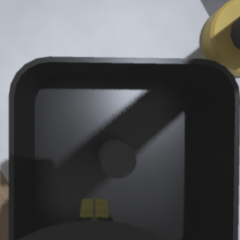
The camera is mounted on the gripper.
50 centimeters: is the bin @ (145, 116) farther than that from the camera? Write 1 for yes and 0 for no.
0
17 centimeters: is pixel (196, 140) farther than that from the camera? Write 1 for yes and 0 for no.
1
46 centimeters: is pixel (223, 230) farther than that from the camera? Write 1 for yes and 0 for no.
0
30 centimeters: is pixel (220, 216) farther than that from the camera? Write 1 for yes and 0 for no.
0
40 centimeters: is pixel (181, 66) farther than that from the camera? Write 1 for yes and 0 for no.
0
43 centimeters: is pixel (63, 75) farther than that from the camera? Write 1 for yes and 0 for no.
0
